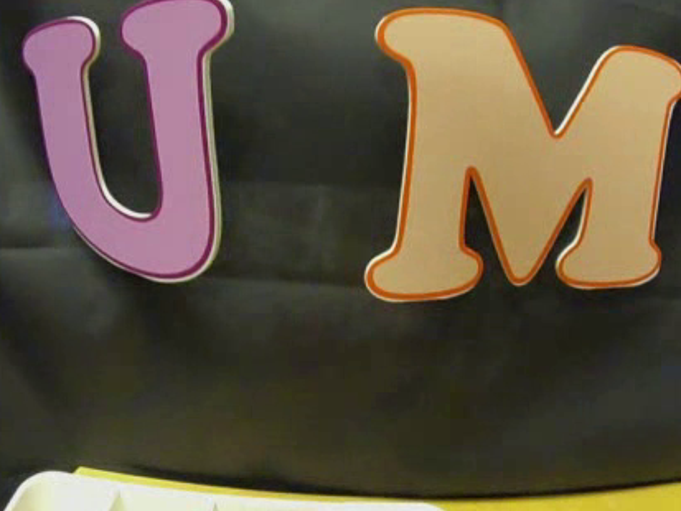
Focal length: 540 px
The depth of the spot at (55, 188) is 47.0 centimeters.
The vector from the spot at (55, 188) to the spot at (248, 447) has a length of 37.2 centimeters.
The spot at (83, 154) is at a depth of 46.0 centimeters.
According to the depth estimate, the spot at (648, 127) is 46.5 centimeters from the camera.
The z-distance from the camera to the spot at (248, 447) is 53.8 centimeters.
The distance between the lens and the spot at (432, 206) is 48.0 centimeters.
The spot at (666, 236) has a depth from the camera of 49.3 centimeters.
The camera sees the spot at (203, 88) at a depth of 44.5 centimeters.
